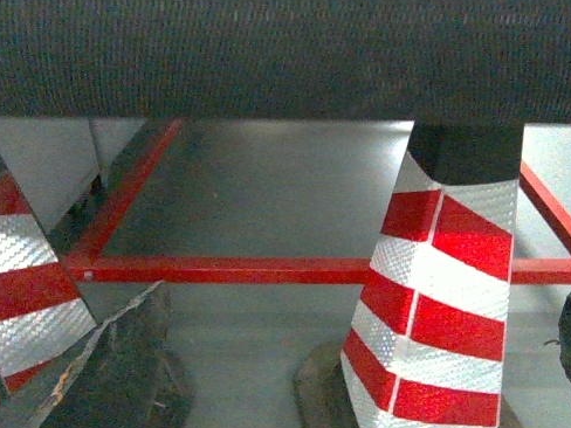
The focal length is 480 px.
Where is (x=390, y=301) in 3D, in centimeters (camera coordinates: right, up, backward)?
(13.3, -11.1, -59.4)

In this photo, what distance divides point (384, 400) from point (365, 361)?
6.6cm

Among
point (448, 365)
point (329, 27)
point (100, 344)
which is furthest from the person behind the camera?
point (448, 365)

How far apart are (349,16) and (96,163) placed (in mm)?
1372

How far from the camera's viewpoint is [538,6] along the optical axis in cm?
10.9

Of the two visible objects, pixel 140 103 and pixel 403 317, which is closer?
pixel 140 103

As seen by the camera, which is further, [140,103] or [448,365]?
[448,365]

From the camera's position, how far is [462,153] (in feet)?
1.539

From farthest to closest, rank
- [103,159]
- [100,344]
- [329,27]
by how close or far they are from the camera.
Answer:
1. [103,159]
2. [329,27]
3. [100,344]

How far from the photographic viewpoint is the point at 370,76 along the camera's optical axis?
4.81 inches

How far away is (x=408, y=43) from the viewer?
0.378 ft

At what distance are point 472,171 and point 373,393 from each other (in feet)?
1.115

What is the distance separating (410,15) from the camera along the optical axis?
0.111 metres

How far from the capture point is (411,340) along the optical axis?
0.565 meters

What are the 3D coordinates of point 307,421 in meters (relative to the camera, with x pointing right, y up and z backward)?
(0.036, -0.345, -0.788)

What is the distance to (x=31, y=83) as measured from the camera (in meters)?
0.131

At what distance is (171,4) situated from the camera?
0.115 metres

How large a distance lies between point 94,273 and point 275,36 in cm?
92.4

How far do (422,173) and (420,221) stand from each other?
2.10 inches

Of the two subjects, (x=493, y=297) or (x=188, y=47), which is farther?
(x=493, y=297)

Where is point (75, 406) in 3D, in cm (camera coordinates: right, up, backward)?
(-3.1, -2.8, -7.3)

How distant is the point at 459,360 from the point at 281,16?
0.574m

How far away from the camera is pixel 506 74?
0.392 ft
